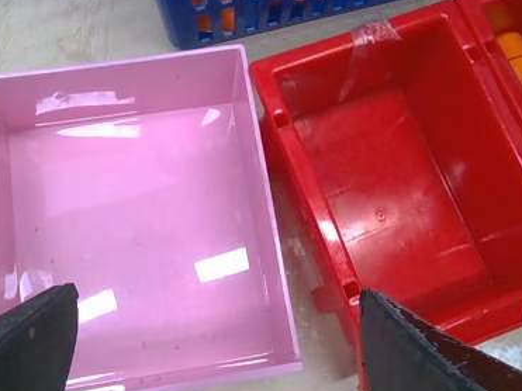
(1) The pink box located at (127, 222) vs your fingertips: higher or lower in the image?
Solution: The pink box located at (127, 222) is higher in the image.
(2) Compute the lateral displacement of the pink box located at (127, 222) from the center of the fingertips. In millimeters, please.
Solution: About 63 millimeters to the left, I think.
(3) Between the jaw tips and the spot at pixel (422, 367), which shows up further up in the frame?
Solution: The jaw tips are further up in the frame.
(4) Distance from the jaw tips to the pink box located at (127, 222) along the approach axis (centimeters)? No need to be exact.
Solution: 13 centimeters forward.
